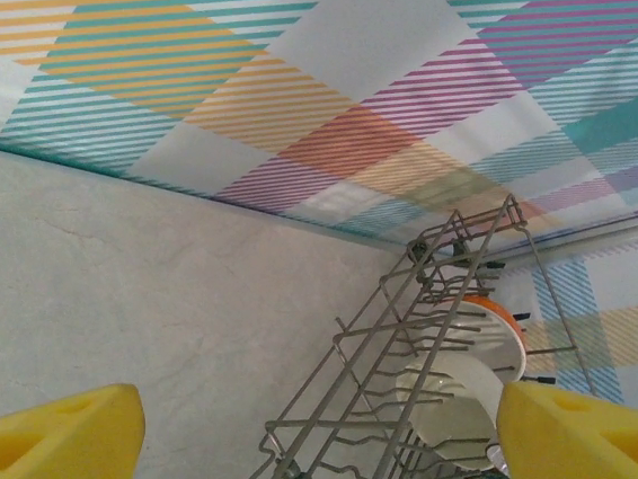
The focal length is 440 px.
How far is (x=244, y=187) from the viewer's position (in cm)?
41.7

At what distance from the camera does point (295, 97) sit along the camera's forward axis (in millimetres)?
295

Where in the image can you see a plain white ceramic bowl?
[458, 400]

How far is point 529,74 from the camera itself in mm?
303

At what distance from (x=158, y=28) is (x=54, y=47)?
0.181 feet

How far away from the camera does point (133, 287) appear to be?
326 mm

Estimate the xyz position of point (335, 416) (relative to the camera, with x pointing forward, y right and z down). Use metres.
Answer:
(0.444, 0.016, 0.178)

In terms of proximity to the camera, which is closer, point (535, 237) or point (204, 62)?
point (204, 62)

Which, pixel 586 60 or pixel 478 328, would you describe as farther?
pixel 478 328

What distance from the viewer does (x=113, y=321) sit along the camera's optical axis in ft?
1.011

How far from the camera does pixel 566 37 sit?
0.271 m

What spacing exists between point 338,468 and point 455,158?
1.048 ft

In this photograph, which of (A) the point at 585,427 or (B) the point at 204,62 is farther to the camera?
(B) the point at 204,62

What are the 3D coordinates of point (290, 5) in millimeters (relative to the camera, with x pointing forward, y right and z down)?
(221, -14, -118)

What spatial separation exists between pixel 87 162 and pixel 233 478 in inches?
10.55

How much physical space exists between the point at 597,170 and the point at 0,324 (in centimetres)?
56.6

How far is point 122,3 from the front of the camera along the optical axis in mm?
206

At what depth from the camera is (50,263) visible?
0.288m
